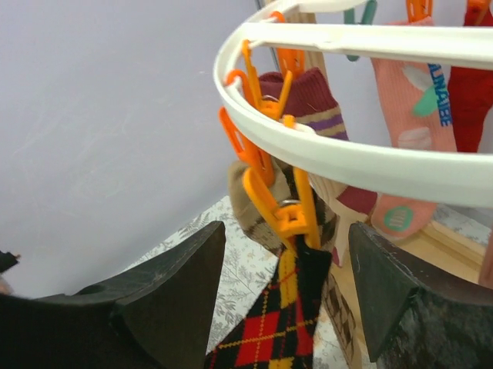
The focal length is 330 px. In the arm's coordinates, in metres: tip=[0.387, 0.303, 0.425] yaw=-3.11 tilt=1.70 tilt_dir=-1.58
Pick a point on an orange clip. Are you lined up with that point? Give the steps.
Orange clip: pixel (290, 218)
Going straight down, the gripper lands at: (294, 248)
Offset right in the image ≈ 0.001 m
Offset up in the image ≈ 0.010 m
Image right, in the arm's axes = (cos(yaw), sin(yaw)) = (cos(-3.11), sin(-3.11)) = (-1.000, -0.032)
Image up, in the arm's axes = (-sin(yaw), cos(yaw)) = (0.032, -1.000)
Move = offset right × image right + offset up × image up = 0.001 × (-1.000, -0.032) + 0.010 × (0.032, -1.000) = (-0.001, -0.010) m
Goal = tip + move = (0.387, 0.303) + (-0.001, -0.010) = (0.386, 0.293) m
Length of the move = √((-0.001)² + (-0.010)²) = 0.010 m
Lined up (within 0.02 m)? 0.010 < 0.02, so yes
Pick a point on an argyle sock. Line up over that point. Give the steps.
Argyle sock: pixel (247, 345)
Going straight down, the gripper lands at: (294, 248)
Offset right in the image ≈ -0.061 m
Offset up in the image ≈ 0.000 m
Image right, in the arm's axes = (cos(yaw), sin(yaw)) = (cos(-3.11), sin(-3.11)) = (-1.000, -0.032)
Image up, in the arm's axes = (-sin(yaw), cos(yaw)) = (0.032, -1.000)
Move = offset right × image right + offset up × image up = -0.061 × (-1.000, -0.032) + 0.000 × (0.032, -1.000) = (0.061, 0.002) m
Goal = tip + move = (0.387, 0.303) + (0.061, 0.002) = (0.448, 0.305) m
Length of the move = √(0.061² + 0.002²) = 0.061 m
Lined up already (within 0.02 m)? 0.061 ≥ 0.02, so no
